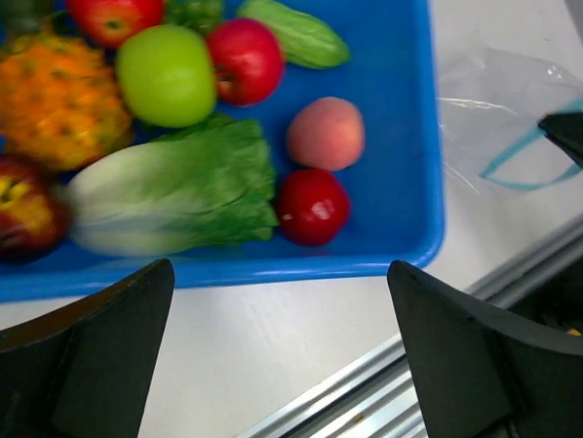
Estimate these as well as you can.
the green apple located at (167, 75) or the green pepper located at (294, 31) farther away: the green pepper
front-most of the spot at pixel (566, 176), the spot at pixel (195, 279): the spot at pixel (195, 279)
greater camera distance (the spot at pixel (479, 164), the spot at pixel (389, 114)): the spot at pixel (479, 164)
depth to the spot at pixel (482, 401): 8 cm
